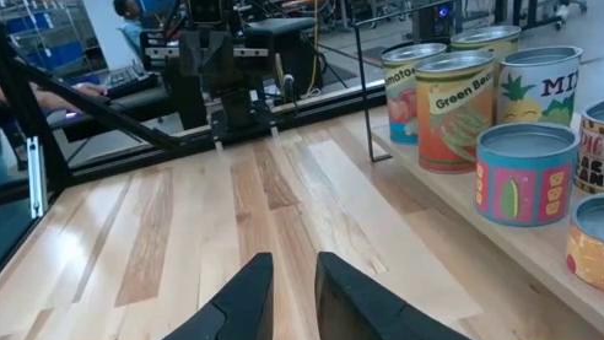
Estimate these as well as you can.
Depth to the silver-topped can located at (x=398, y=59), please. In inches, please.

roughly 16.8 inches

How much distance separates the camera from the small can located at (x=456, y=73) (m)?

roughly 0.340 metres

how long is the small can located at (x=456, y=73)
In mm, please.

roughly 109 millimetres

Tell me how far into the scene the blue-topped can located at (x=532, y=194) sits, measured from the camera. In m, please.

roughly 0.281 metres

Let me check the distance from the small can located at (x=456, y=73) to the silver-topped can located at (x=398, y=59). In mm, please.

roughly 99 millimetres

